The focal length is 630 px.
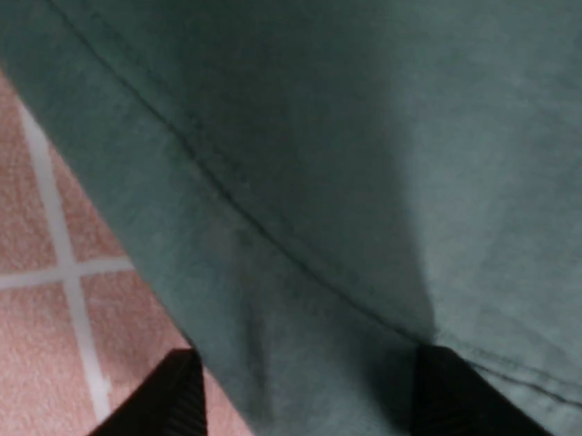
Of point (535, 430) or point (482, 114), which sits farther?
point (482, 114)

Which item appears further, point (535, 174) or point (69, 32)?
point (535, 174)

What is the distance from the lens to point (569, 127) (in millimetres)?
114

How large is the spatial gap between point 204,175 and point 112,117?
0.67 inches

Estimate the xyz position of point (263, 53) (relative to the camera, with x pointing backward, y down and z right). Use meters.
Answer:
(-0.100, -0.026, -0.004)

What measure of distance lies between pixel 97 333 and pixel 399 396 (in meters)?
0.059

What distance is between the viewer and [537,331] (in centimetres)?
12.6

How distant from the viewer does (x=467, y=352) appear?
0.124 meters

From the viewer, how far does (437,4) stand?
0.101 m

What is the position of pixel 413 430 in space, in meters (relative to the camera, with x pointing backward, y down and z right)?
(-0.116, 0.040, 0.023)

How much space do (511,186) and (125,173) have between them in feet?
0.225

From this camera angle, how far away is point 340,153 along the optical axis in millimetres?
107

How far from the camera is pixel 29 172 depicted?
10.1 centimetres

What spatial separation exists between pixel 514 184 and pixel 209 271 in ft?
0.189

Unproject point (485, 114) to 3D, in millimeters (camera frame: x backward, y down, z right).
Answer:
(-110, -18, 34)

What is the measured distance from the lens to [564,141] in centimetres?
11.5

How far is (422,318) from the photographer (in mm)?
121

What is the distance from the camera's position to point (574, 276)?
0.123 m

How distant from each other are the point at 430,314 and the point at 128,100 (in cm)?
6.8

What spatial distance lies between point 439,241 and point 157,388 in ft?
0.185

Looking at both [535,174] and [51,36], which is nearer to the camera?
[51,36]
